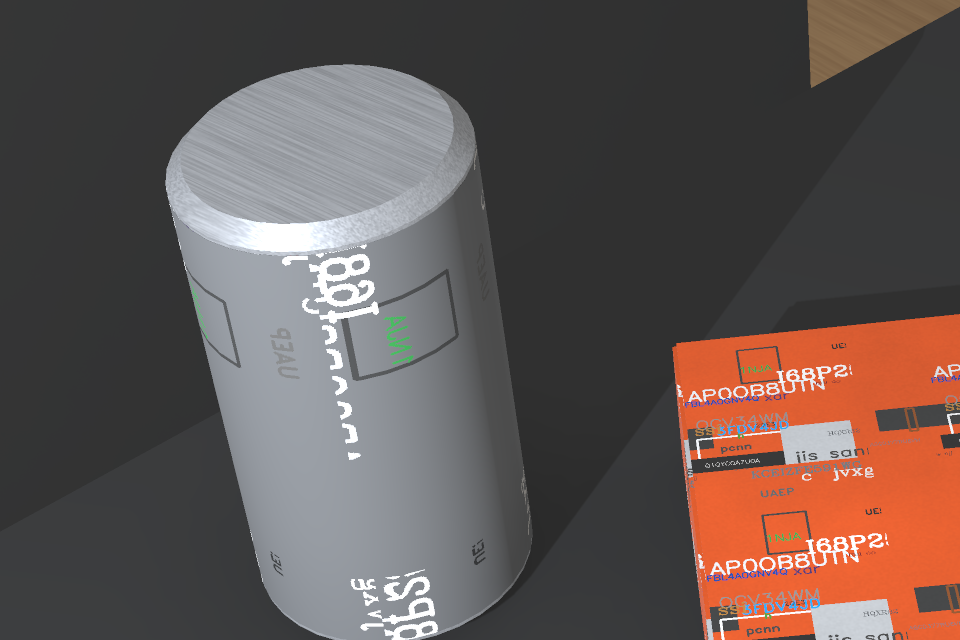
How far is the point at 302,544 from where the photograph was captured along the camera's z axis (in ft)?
1.778

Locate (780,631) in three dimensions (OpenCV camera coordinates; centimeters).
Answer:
(6.2, 6.5, 50.3)

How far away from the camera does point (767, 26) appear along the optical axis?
119.5 cm

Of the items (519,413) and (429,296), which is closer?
(429,296)

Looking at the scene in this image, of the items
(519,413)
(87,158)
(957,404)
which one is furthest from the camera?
(87,158)

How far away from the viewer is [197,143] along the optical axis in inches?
20.20

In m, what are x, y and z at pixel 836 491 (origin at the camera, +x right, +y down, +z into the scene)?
(0.078, 0.038, 0.533)

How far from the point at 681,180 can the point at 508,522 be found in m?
0.167

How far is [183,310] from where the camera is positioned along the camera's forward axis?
105.2 cm

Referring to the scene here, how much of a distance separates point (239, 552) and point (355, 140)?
13.1 cm

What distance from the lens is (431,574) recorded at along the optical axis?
0.545 meters

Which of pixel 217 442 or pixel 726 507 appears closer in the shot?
pixel 726 507

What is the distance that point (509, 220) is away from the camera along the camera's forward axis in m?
1.149

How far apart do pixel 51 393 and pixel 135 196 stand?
9.4cm

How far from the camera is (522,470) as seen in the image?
1.850 ft

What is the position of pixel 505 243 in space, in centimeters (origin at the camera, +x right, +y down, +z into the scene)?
(1.2, -3.6, 115.4)

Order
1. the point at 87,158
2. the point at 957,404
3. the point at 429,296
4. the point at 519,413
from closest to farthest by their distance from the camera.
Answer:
1. the point at 429,296
2. the point at 957,404
3. the point at 519,413
4. the point at 87,158

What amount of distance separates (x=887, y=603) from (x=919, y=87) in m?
0.247

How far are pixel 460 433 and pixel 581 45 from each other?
61.8 centimetres

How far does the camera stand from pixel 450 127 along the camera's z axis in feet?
1.661

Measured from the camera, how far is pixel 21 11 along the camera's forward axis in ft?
3.063

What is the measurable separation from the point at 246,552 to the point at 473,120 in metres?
0.536

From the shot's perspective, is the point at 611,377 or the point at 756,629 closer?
the point at 756,629
